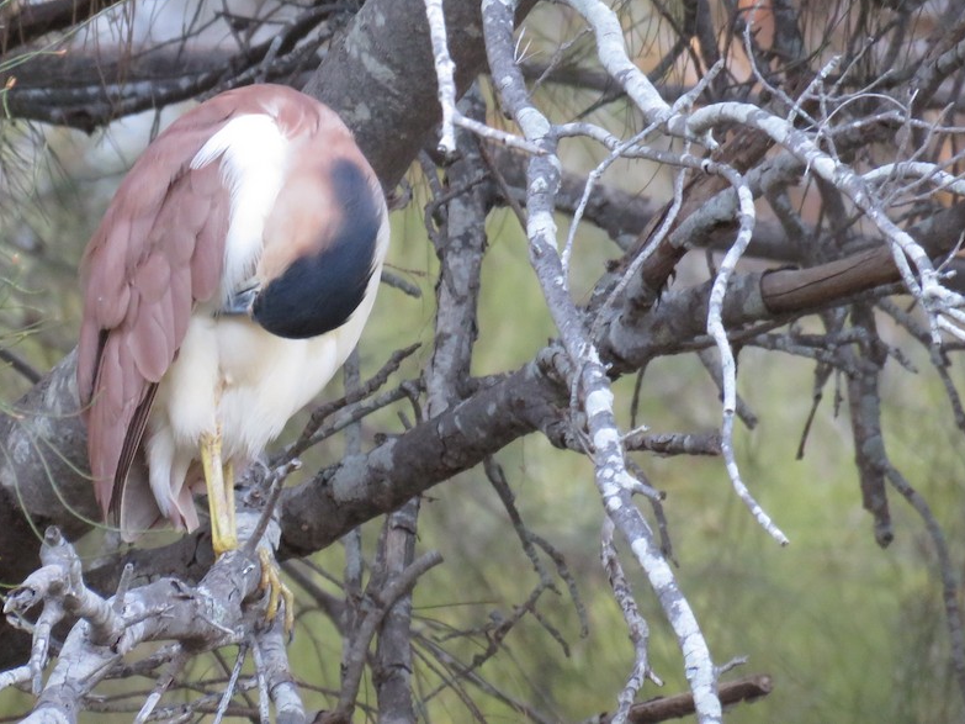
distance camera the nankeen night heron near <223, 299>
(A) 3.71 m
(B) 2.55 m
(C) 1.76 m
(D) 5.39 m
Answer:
C
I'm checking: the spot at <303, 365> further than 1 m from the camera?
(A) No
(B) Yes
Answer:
B
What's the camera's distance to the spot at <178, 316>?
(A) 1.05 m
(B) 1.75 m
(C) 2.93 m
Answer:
B
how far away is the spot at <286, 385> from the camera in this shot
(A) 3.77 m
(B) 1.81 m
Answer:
B
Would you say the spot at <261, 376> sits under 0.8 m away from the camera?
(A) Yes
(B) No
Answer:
B
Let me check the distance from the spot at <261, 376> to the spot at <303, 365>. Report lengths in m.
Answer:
0.04 m.
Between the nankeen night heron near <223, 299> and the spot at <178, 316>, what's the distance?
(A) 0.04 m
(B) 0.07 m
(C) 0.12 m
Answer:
A
